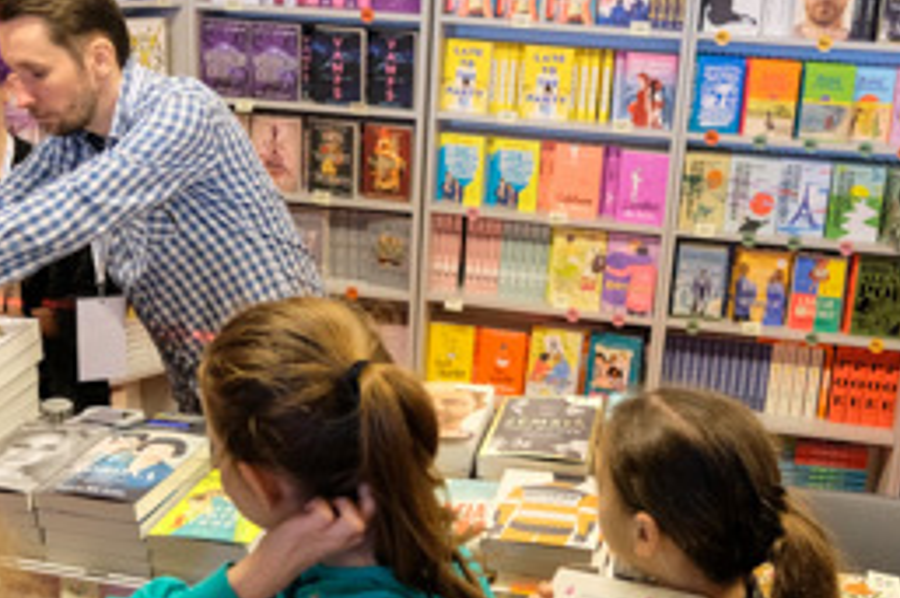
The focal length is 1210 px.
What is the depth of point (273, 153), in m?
5.207
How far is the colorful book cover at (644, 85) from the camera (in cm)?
479.3
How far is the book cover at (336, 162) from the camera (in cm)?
516.8
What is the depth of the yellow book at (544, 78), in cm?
487.9
